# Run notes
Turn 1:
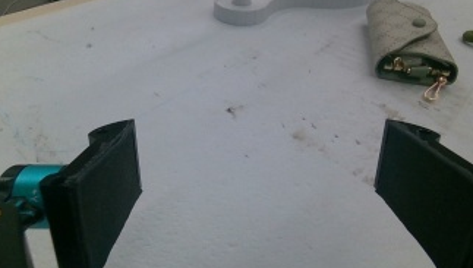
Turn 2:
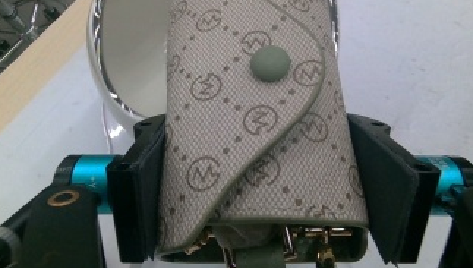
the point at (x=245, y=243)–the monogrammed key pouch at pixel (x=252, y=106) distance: 32 mm
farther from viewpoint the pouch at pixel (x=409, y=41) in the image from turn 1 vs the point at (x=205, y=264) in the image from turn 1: the pouch at pixel (x=409, y=41) in the image from turn 1
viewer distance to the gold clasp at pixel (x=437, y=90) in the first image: 256 mm
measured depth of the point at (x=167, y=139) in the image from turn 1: 205 mm
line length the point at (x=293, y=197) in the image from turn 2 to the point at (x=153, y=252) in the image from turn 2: 37 mm
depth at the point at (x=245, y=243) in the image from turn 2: 74 mm
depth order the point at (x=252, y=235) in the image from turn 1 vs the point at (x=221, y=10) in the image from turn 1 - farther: the point at (x=221, y=10) in the image from turn 1
